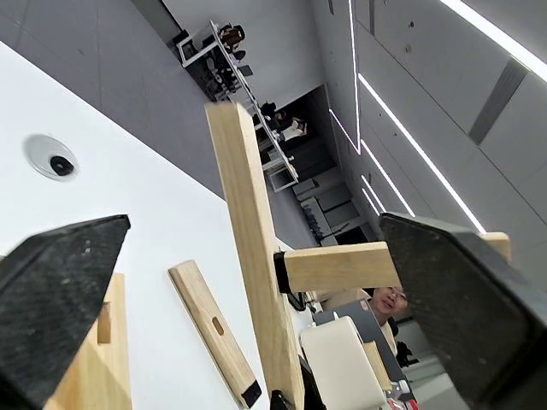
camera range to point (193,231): 17.9 inches
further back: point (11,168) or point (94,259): Point (11,168)
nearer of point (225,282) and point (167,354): Point (167,354)
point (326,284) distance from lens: 5.8 inches
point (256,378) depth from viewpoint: 16.1 inches
